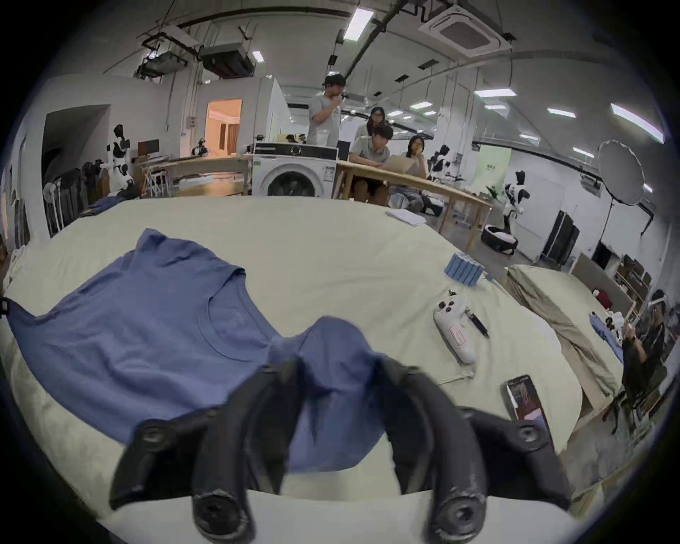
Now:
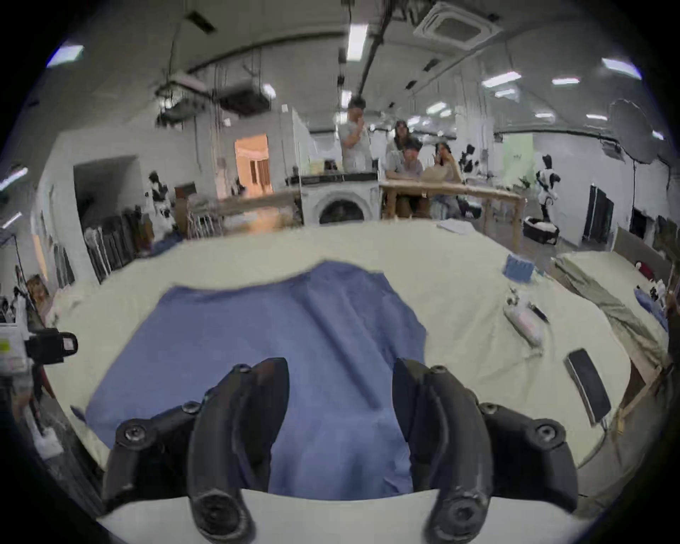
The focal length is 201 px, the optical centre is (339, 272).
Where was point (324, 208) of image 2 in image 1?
[275, 179]
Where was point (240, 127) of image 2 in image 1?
[218, 88]
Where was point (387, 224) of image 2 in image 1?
[334, 202]
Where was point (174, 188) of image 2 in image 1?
[137, 144]
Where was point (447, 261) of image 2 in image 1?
[383, 249]
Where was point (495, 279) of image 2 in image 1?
[433, 276]
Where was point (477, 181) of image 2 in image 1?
[444, 181]
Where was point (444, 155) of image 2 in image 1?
[414, 149]
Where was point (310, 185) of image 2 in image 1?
[265, 153]
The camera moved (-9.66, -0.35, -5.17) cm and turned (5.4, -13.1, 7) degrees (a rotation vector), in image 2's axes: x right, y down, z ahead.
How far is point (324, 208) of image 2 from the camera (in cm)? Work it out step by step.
In image 1: (275, 179)
Lens distortion: too large to triangulate
Depth ≈ 146.6 cm
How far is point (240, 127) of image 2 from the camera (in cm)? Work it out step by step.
In image 1: (218, 88)
Lens distortion: too large to triangulate
Depth ≈ 477.0 cm
